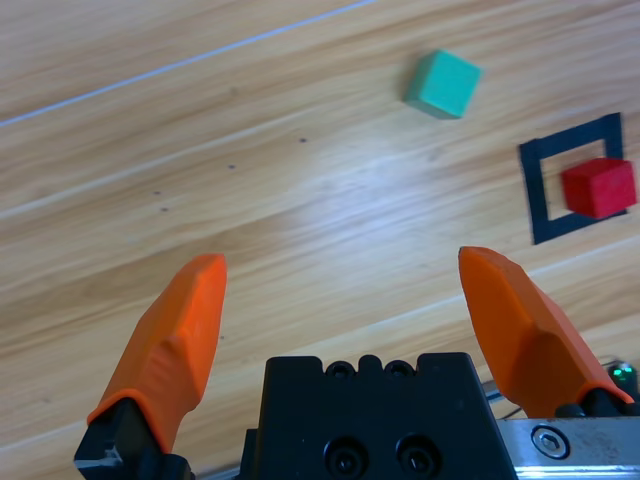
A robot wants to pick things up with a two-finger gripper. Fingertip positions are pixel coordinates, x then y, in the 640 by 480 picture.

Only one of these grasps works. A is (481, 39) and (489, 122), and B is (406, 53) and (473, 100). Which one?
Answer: B

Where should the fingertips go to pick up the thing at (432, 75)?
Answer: [[418, 135], [453, 39]]

